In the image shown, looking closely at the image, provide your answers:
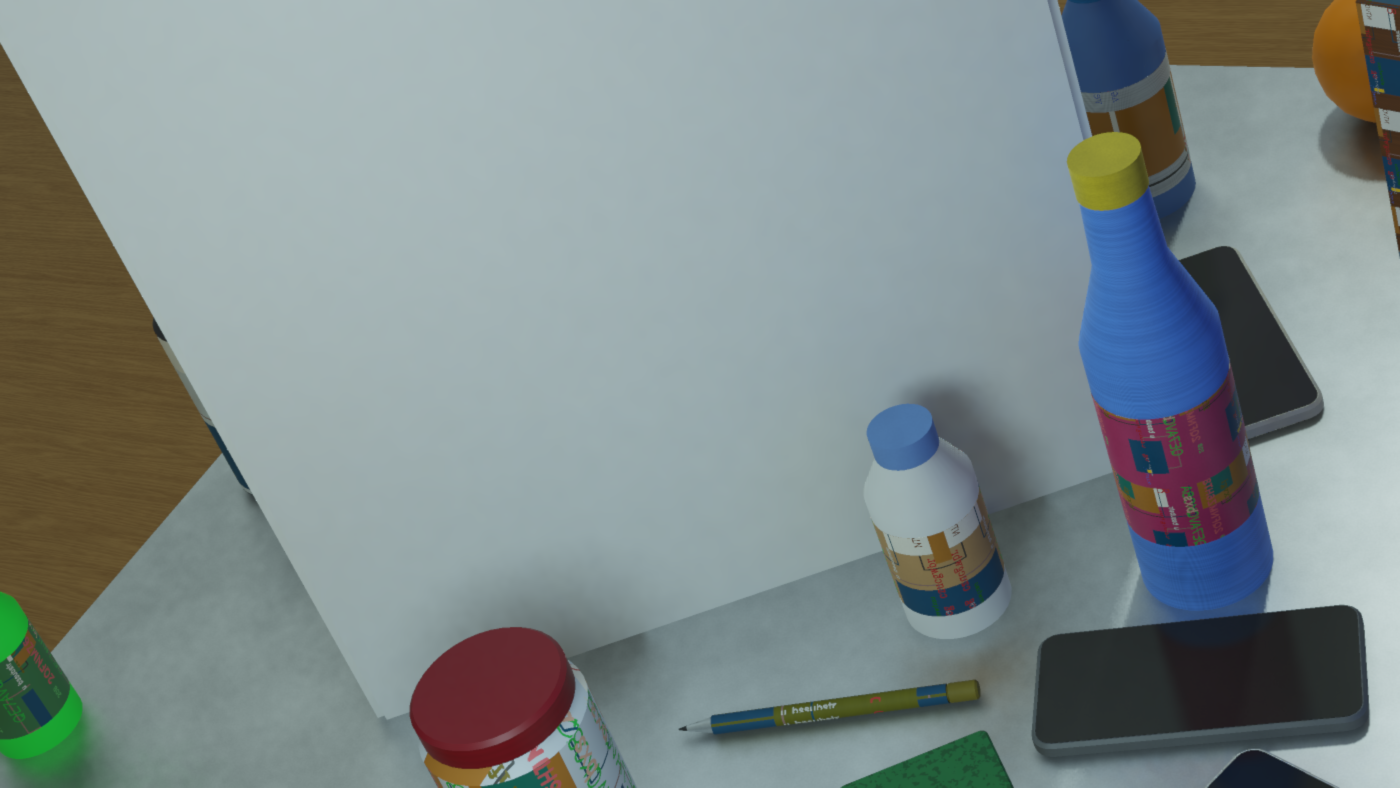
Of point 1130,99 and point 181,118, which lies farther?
point 1130,99

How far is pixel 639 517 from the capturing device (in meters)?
1.18

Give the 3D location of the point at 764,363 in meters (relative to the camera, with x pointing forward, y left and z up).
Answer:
(1.135, -0.029, 0.014)

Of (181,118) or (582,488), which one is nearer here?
(181,118)

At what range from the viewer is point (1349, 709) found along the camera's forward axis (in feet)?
3.39

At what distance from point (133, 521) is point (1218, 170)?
5.746 ft

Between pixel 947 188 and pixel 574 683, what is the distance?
0.27 metres

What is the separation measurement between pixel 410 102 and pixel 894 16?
8.06 inches

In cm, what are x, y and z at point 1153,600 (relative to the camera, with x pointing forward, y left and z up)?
(112.8, -20.5, -9.3)

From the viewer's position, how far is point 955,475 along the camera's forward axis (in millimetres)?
1107

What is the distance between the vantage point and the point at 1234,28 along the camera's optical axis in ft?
9.54

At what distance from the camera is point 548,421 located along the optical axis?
1136 mm

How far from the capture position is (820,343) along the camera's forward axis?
1133 millimetres

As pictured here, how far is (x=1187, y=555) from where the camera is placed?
3.589ft

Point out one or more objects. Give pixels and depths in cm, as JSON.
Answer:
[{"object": "phone", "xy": [1201, 681], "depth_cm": 107.1}, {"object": "jar", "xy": [513, 717], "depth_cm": 100.9}]

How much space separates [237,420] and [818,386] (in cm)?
26.4

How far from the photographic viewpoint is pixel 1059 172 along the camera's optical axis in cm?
109.8
